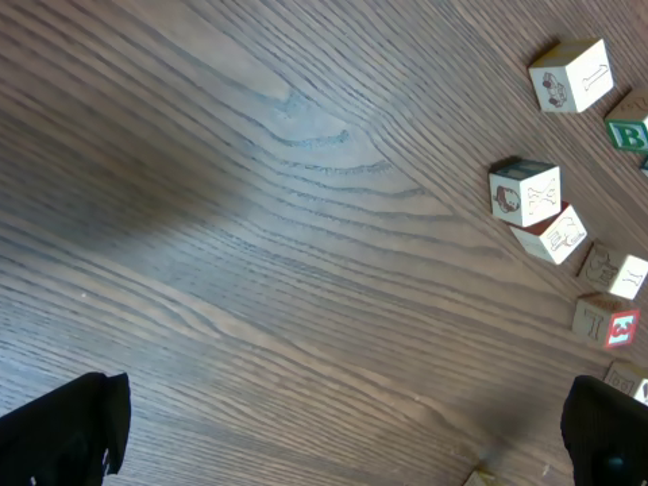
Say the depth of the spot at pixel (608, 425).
2.9 in
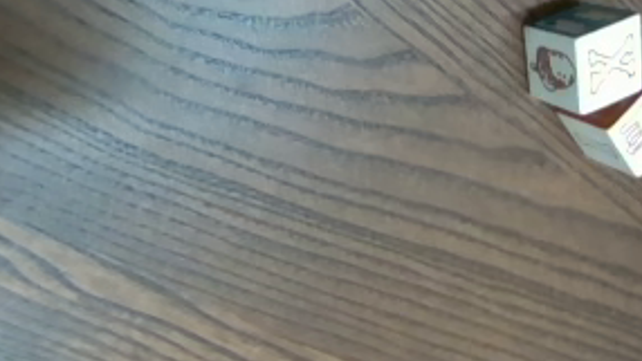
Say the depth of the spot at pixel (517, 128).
12.2 in
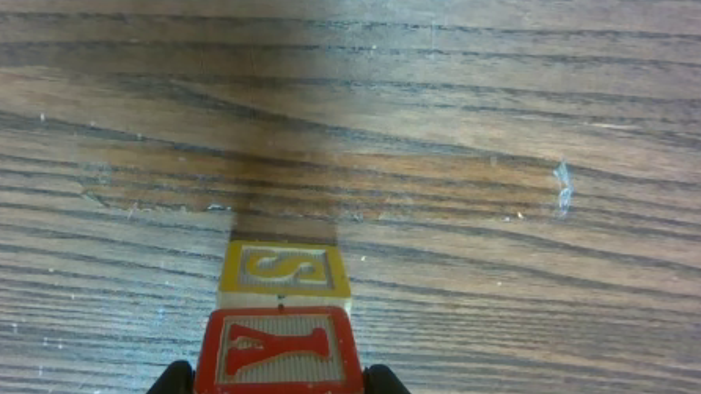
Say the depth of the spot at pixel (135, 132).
4.9 in
